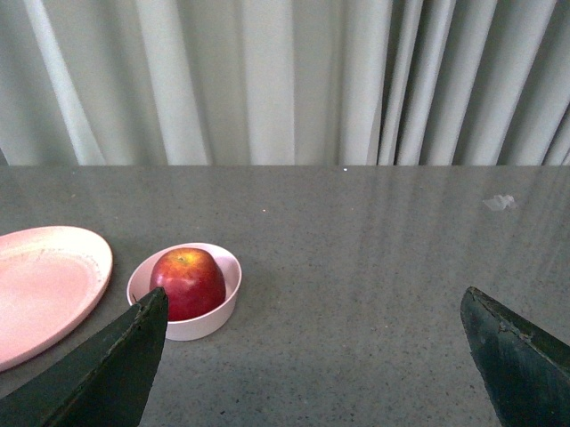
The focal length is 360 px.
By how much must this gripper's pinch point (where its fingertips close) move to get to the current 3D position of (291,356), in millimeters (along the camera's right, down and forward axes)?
(-2, 115, 250)

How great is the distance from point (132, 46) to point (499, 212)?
69.2 cm

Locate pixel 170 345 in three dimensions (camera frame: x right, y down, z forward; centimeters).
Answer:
(-11.7, 13.1, 36.1)

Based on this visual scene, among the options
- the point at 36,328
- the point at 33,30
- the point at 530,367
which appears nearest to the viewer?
the point at 530,367

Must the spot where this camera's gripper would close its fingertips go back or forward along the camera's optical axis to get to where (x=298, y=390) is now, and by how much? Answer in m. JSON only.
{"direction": "forward", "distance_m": 0.221}

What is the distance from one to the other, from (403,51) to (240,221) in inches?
15.25

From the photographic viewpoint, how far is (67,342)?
0.365 m

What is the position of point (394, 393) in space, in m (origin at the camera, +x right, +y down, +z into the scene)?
(0.098, 0.159, 0.318)

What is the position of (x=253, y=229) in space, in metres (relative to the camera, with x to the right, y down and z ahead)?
(-0.048, 0.017, 0.537)

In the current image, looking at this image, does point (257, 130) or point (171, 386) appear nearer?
point (171, 386)

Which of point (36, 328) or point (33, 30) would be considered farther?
point (33, 30)

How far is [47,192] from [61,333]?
0.387 meters

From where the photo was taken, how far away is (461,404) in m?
0.309

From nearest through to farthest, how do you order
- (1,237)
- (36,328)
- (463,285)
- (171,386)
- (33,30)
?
1. (171,386)
2. (36,328)
3. (463,285)
4. (1,237)
5. (33,30)

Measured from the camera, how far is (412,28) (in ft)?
1.826

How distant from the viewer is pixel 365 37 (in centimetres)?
57.8

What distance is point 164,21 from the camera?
0.577 meters

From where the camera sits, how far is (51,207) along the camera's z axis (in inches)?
23.38

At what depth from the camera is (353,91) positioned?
0.642 meters

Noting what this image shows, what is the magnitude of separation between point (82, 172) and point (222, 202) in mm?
328

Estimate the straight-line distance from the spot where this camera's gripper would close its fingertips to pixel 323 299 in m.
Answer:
0.325

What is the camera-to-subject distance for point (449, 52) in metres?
0.591

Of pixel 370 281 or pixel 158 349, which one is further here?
pixel 370 281

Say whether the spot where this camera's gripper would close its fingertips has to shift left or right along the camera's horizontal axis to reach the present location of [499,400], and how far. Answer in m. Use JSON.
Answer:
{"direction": "right", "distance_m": 0.044}

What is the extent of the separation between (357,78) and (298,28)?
0.133m

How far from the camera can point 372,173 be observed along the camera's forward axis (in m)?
0.704

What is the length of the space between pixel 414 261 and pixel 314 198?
0.687ft
